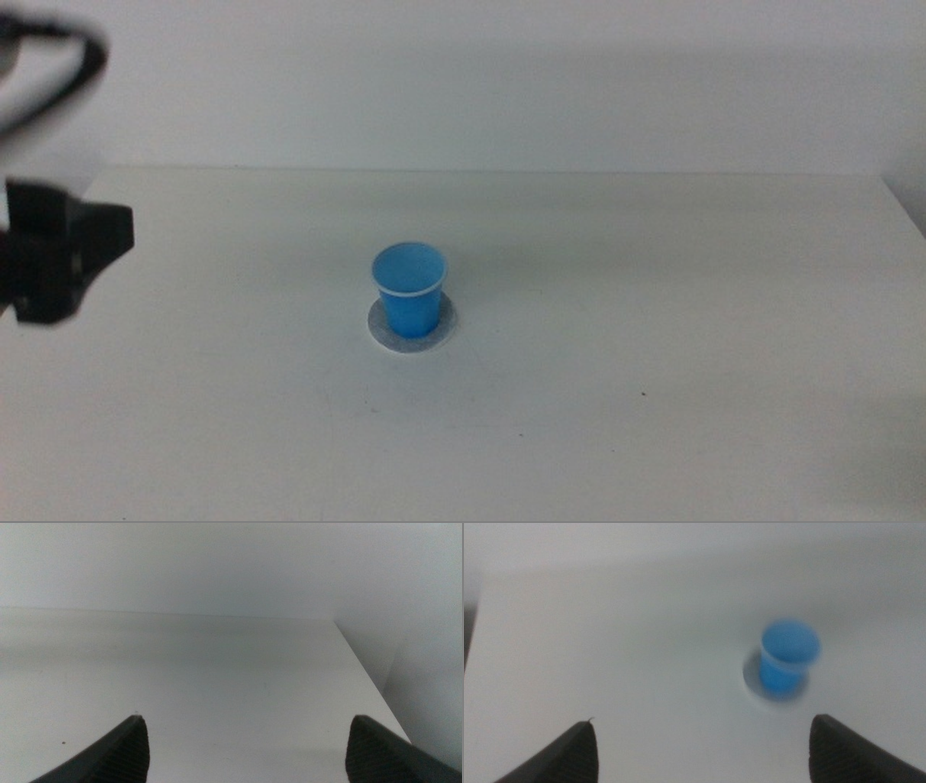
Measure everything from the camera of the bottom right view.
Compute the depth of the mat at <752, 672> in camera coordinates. 47.6cm
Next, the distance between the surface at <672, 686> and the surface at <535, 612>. 26.0cm
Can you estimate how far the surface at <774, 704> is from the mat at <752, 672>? 5.2cm
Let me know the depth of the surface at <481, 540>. 52.3cm
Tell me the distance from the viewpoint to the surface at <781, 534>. 60.2cm
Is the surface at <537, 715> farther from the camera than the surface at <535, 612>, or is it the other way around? the surface at <535, 612>
